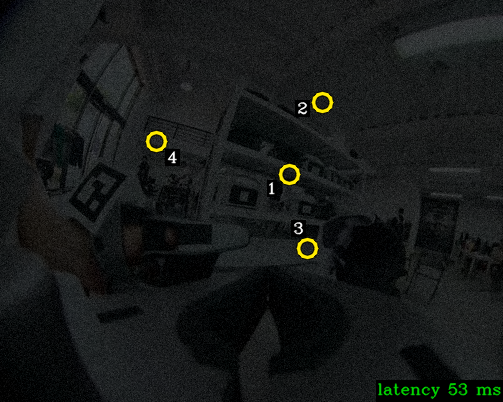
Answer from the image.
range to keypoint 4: 5.72 m.
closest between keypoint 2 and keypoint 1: Keypoint 1.
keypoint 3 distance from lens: 1.66 m.
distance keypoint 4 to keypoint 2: 6.94 m.
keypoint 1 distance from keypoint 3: 1.01 m.
